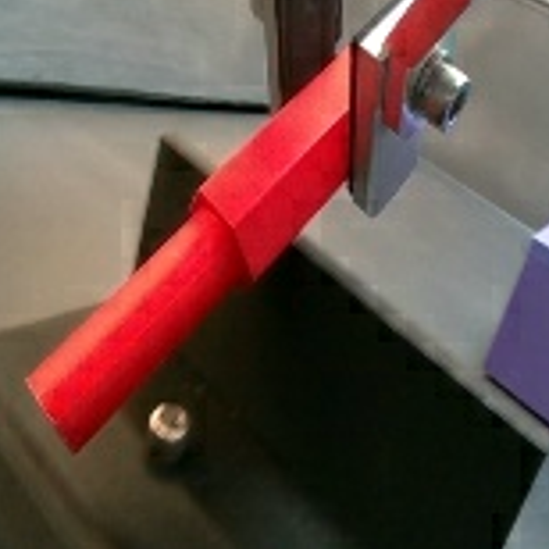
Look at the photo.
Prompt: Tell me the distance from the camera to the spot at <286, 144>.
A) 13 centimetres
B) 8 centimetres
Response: A) 13 centimetres

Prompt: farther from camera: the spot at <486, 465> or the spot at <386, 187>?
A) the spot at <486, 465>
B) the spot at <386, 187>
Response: B) the spot at <386, 187>

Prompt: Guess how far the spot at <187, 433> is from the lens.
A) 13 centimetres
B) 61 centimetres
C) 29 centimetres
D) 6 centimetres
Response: A) 13 centimetres

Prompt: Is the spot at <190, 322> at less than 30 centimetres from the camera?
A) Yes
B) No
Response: A) Yes

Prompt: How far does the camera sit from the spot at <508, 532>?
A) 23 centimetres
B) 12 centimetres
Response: B) 12 centimetres

